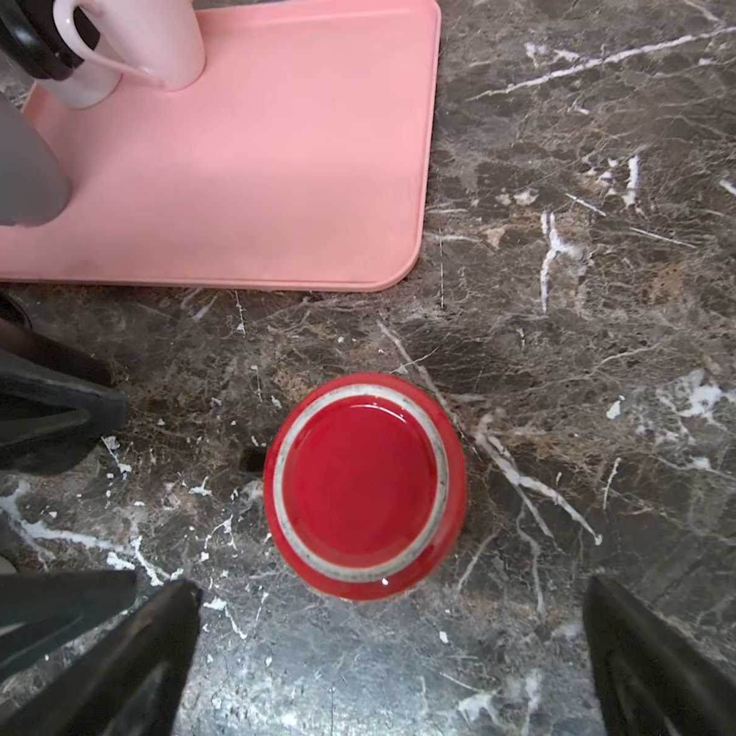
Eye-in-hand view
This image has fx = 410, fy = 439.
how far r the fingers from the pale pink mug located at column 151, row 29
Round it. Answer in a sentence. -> The Euclidean distance from the gripper fingertips to the pale pink mug located at column 151, row 29 is 41 cm.
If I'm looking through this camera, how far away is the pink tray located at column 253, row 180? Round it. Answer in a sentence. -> The range from the camera to the pink tray located at column 253, row 180 is 33 cm.
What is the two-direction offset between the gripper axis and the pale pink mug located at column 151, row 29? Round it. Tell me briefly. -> Shift 19 cm to the left and 16 cm up.
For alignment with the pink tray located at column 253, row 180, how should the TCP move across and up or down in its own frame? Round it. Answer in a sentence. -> The alignment correction needed for the pink tray located at column 253, row 180 in the end effector's frame is 11 cm to the left and 6 cm up.
